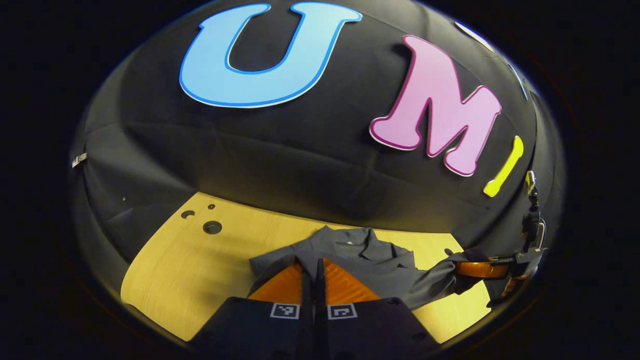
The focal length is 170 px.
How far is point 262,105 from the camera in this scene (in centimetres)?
23.9

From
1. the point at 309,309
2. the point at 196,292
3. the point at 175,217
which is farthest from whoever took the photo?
the point at 175,217

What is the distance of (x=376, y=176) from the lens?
357mm

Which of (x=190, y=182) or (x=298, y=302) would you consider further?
(x=190, y=182)

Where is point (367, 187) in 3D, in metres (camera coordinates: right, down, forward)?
(0.112, 0.020, 0.383)

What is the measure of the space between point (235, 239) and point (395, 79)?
51.4 centimetres

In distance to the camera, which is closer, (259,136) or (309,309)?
(309,309)

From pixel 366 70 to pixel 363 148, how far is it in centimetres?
16.7

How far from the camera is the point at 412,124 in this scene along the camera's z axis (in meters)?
0.257

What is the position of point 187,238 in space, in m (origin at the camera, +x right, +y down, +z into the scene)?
(-0.335, 0.163, 0.296)

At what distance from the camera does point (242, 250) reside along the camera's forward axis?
329 mm

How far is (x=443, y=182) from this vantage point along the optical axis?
34.1cm

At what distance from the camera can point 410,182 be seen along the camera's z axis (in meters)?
0.361

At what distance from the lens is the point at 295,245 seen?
374 mm

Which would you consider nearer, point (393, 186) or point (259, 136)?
point (259, 136)

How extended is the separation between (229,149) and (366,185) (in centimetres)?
32.1

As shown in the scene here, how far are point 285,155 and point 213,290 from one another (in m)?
0.354

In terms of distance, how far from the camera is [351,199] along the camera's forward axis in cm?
41.5

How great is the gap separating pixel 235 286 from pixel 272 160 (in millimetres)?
313

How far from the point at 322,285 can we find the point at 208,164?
0.393 meters

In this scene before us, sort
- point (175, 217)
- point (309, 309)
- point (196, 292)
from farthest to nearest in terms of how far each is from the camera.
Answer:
point (175, 217)
point (196, 292)
point (309, 309)

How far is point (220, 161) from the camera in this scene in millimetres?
335

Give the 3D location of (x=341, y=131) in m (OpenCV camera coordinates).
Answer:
(0.039, -0.099, 0.283)
